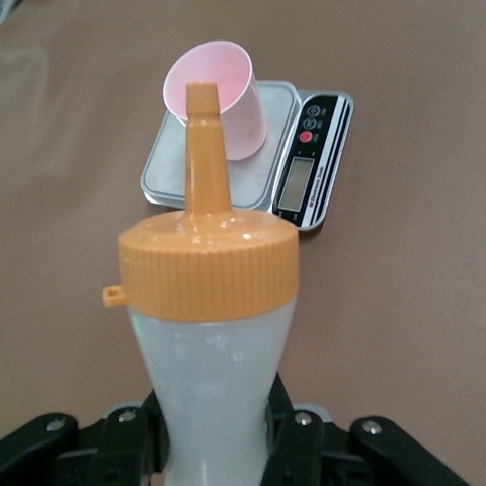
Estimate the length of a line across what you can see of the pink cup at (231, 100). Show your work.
True size ≈ 9.3 cm
Edge pixels: (179, 58), (265, 128)
Size in pixels = √((265 - 179)² + (128 - 58)²) = 111 px
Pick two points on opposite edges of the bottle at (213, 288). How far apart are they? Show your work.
True size ≈ 5.0 cm
Edge pixels: (120, 272), (294, 303)
Size in pixels = √((294 - 120)² + (303 - 272)²) = 177 px
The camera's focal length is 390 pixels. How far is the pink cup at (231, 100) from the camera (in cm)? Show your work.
Distance = focal length · true size / size in pixels = 390 · 9.3 / 111 = 32.7 cm
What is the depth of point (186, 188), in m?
0.11
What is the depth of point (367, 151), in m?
0.38
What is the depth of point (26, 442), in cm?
10.3
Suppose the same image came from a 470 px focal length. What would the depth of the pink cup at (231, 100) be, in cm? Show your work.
Distance = focal length · true size / size in pixels = 470 · 9.3 / 111 = 39.4 cm
